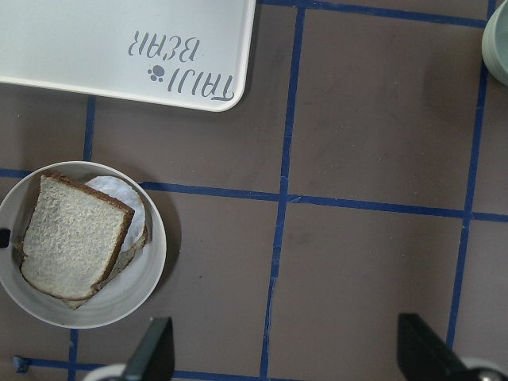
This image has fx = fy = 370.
The gripper needs to line up with the plate seen at x=131, y=287; what side-to-side move does that take?
Answer: About 16.6 cm to the left.
Please find the distance between the bread seen at x=78, y=226 and the gripper's fingertips.
Answer: roughly 33.5 cm
From the tips of the fingers, how far forward along the approach axis is the plate seen at x=131, y=287?
Answer: Approximately 28.6 cm.
